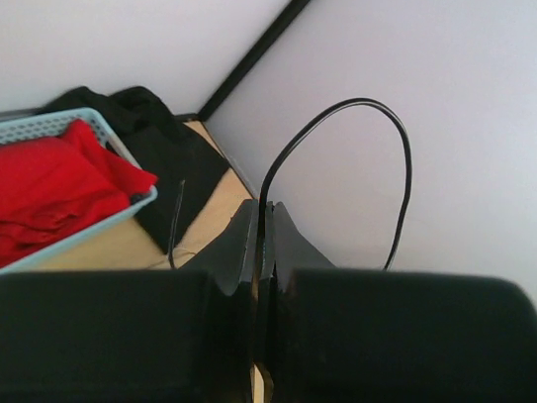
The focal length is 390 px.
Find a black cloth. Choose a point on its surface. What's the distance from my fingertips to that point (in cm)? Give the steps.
Where the fingertips would meet: pixel (245, 213), depth ≈ 15.0 cm
Black cloth: pixel (167, 150), depth ≈ 80.6 cm
Forward = object depth - fingertip depth = 80.6 - 15.0 = 65.6 cm
Right of the fingertips ≈ -18.9 cm
Down from the fingertips ≈ -5.2 cm
Total distance = √(forward² + right² + down²) = √(65.6² + (-18.9)² + (-5.2)²) = 68.5 cm
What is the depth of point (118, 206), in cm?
61.5
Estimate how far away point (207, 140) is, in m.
1.016
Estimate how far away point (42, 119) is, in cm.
62.8
